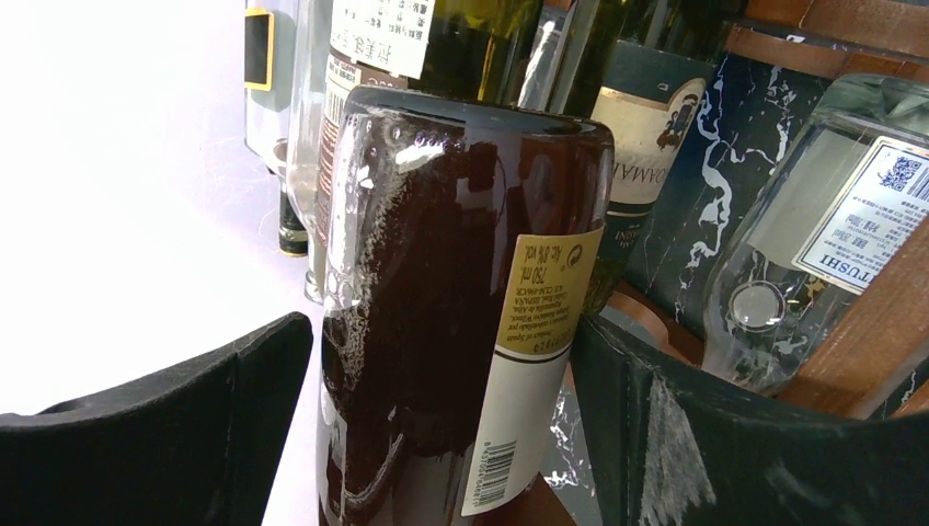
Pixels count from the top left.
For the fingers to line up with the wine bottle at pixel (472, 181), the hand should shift 0.009 meters to the right.
